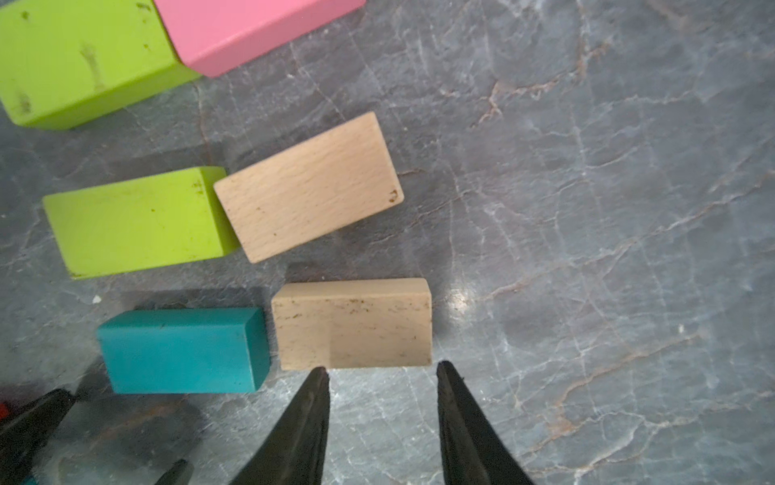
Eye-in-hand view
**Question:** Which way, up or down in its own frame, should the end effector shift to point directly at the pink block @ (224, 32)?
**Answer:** up

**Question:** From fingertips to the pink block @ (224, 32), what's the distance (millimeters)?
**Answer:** 118 mm

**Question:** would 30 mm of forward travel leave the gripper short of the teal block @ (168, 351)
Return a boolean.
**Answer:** false

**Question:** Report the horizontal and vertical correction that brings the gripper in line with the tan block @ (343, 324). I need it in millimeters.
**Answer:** 15 mm to the left; 13 mm up

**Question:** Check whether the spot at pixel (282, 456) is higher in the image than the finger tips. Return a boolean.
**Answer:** false

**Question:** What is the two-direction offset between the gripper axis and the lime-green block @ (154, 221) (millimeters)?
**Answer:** 81 mm to the left; 49 mm up

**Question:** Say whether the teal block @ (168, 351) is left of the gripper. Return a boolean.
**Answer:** true

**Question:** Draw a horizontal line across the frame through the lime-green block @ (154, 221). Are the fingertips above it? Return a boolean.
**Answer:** false

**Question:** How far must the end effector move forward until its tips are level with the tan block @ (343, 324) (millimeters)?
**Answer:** 15 mm

